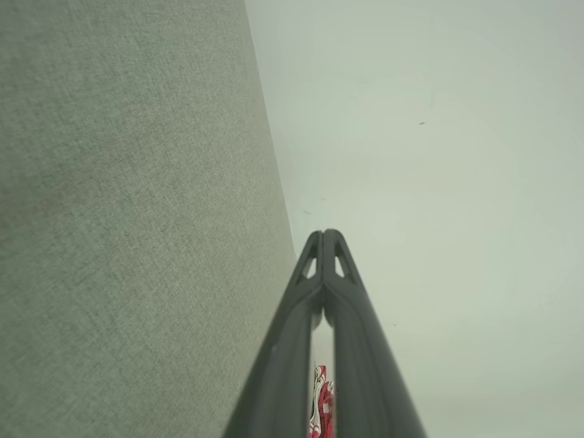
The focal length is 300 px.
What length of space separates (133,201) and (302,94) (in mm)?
377

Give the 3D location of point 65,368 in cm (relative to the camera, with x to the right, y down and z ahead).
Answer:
(-10.7, 7.1, 14.2)

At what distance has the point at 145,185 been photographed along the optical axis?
0.647 feet

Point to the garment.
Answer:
(322, 404)

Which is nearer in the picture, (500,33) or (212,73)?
(212,73)

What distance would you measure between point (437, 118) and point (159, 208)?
0.44 metres

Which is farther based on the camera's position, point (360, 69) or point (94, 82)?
point (360, 69)

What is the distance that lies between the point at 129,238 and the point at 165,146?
74 millimetres

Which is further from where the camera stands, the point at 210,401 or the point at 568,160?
the point at 568,160

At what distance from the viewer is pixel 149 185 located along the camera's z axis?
20.0cm

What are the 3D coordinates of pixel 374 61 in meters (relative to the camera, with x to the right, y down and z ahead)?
(0.126, -0.241, 0.449)

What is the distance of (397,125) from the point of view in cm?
47.6

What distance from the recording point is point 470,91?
0.43 meters

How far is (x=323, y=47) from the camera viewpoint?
0.46 metres

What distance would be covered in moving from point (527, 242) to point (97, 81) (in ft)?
2.15

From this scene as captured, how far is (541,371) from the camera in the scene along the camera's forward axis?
1.997ft

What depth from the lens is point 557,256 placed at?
0.51m

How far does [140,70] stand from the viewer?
0.20m
